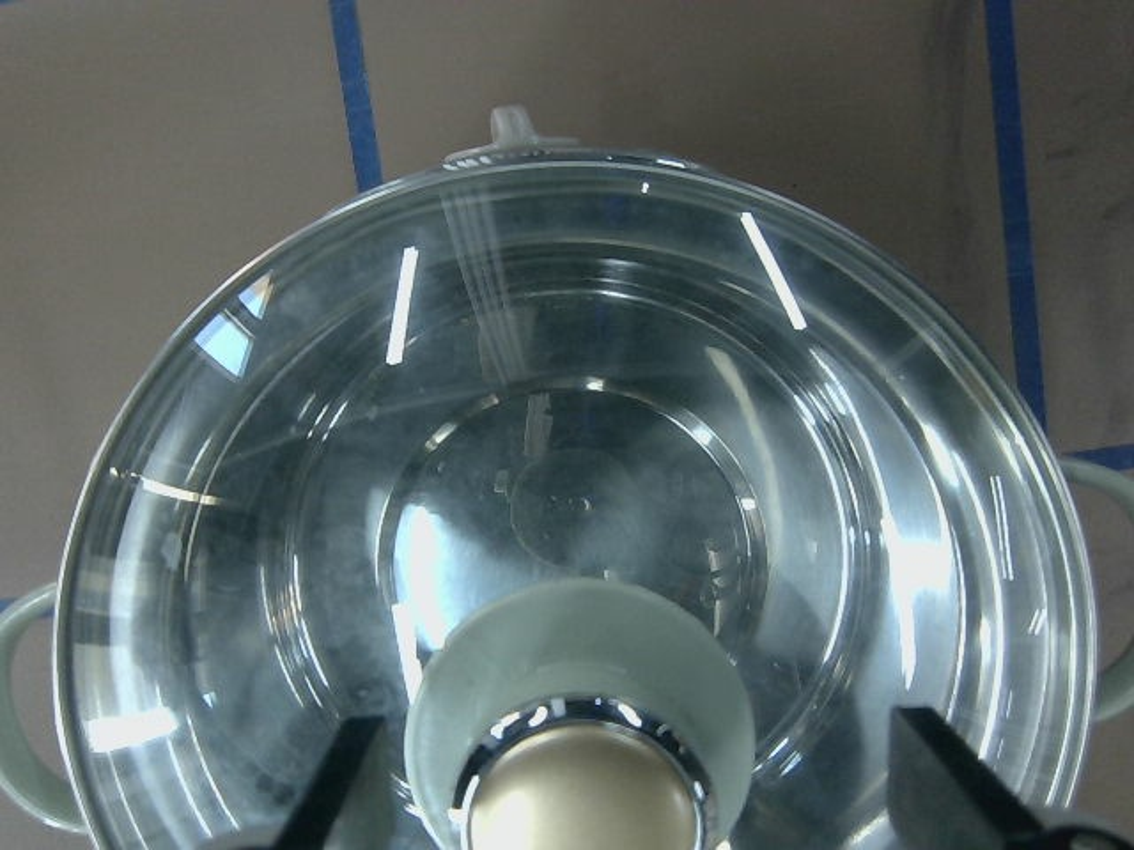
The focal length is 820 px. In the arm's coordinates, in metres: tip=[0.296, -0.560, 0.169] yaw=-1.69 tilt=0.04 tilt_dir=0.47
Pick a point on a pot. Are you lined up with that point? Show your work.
Pot: pixel (525, 447)
Going straight down, the gripper lands at: (633, 727)
Offset right in the picture ≈ -0.029 m
Offset up in the picture ≈ 0.046 m
Picture right, in the arm's axes = (cos(yaw), sin(yaw)) = (cos(-1.69), sin(-1.69)) = (-0.119, -0.993)
Picture up, in the arm's axes = (-sin(yaw), cos(yaw)) = (0.993, -0.119)
Move = offset right × picture right + offset up × picture up = -0.029 × (-0.119, -0.993) + 0.046 × (0.993, -0.119) = (0.049, 0.023) m
Target = tip + move = (0.296, -0.560) + (0.049, 0.023) = (0.345, -0.537) m
Distance to move = √(0.049² + 0.023²) = 0.054 m
Lined up (within 0.02 m)? 0.054 ≥ 0.02, so no
